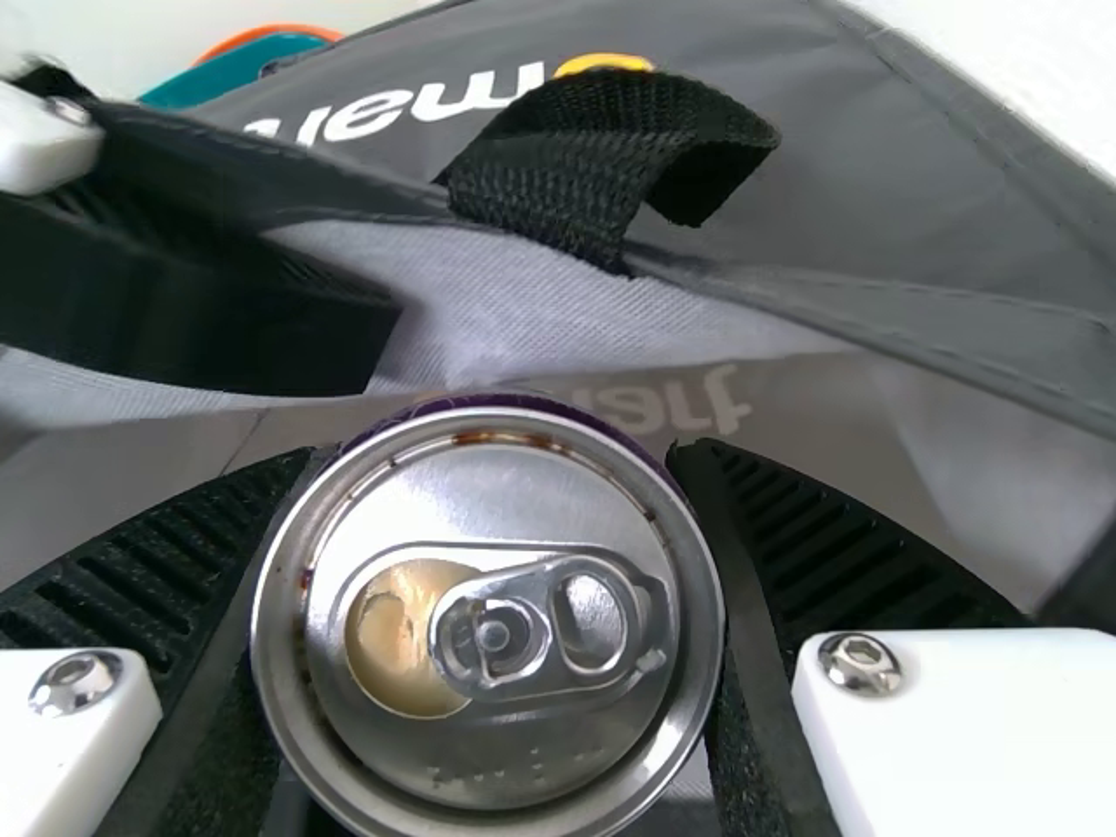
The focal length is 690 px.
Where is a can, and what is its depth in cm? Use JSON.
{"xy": [506, 748], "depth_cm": 8.0}
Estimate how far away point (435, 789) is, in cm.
8.0
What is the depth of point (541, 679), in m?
0.080
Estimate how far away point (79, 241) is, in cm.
10.3
